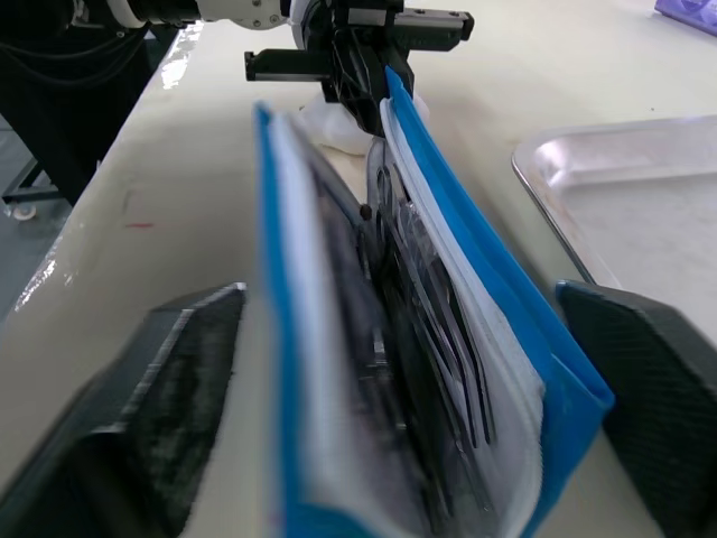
So which is further, the surface at <571, 259> or the surface at <541, 358>? Use a full sentence.
Answer: Looking at the surface at <571, 259> and the surface at <541, 358>, the one further back is the surface at <571, 259>.
Let me know the depth of the surface at <374, 61>. (Unit: centimetres) Use a full sentence.
Answer: Judging by eye, the surface at <374, 61> is 20.8 centimeters from the camera.
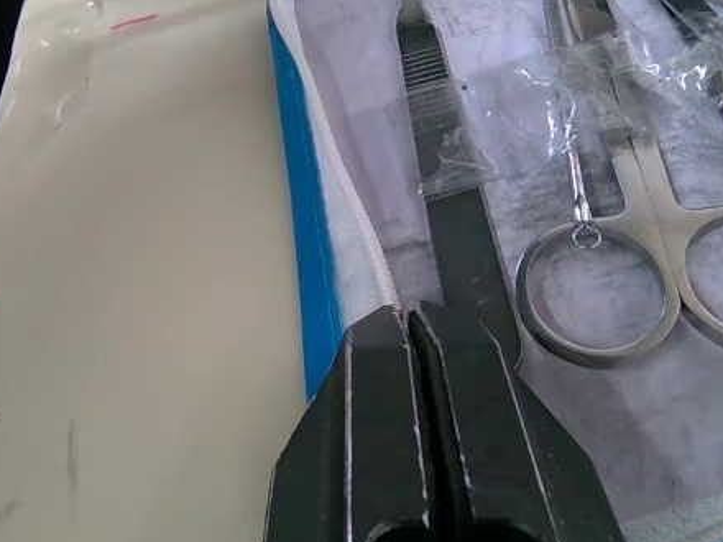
So which is further, the surface at <334, 321> or the surface at <173, 82>? Use a full sentence.
Answer: Looking at the surface at <334, 321> and the surface at <173, 82>, the one further back is the surface at <173, 82>.
Let me know the depth of the surface at <25, 365>. (Unit: centimetres) Use a full sentence.
Answer: Judging by eye, the surface at <25, 365> is 12.9 centimeters from the camera.
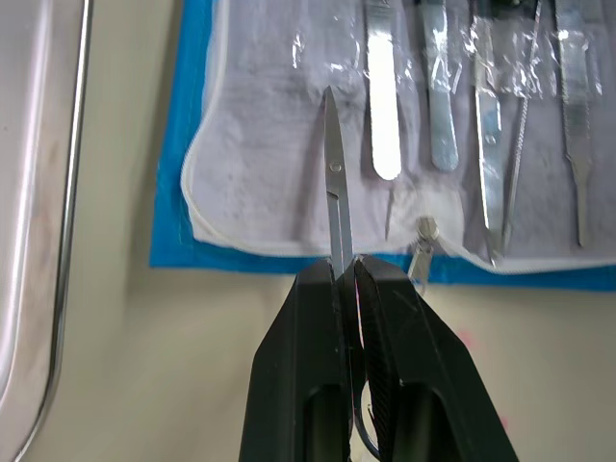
So which is further, the surface at <308, 317> or the surface at <509, 190>? Use a full sentence.
Answer: Looking at the surface at <308, 317> and the surface at <509, 190>, the one further back is the surface at <509, 190>.
Let me know the depth of the surface at <406, 295>. (Unit: centimetres) Use a full sentence.
Answer: Judging by eye, the surface at <406, 295> is 7.6 centimeters from the camera.
